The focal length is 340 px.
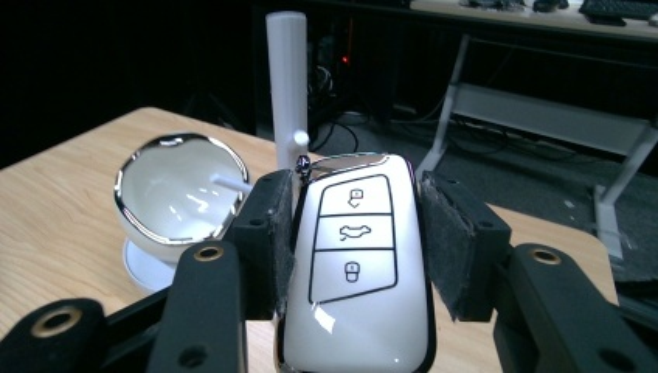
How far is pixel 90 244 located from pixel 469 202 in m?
0.443

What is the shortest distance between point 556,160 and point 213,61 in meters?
1.751

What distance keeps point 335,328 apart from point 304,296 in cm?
1.1

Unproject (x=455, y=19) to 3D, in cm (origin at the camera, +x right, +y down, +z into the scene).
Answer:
(35.6, -46.6, 93.9)

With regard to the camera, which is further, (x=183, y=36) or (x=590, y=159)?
(x=590, y=159)

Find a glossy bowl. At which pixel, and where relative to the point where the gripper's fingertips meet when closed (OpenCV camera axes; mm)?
(183, 199), offset (-174, 9, 273)

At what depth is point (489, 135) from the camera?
192.8 centimetres

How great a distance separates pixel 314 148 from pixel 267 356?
1.540m

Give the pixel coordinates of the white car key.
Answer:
[357,272]

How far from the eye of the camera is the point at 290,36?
16.8 cm

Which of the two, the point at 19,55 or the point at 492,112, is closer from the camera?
the point at 19,55

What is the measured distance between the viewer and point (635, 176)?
1.636 meters

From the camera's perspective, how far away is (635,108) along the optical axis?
4.800 feet

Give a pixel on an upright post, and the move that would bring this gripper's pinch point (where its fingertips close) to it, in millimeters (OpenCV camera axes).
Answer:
(287, 76), offset (-30, -64, 66)

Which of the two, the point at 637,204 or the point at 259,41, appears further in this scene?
the point at 637,204

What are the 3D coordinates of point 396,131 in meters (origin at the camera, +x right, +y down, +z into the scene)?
(0.395, -0.318, 1.958)

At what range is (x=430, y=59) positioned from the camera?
6.081 feet

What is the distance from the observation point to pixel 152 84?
4.184 ft

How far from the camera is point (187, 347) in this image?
48 millimetres

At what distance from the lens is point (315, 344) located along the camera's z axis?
0.075 metres
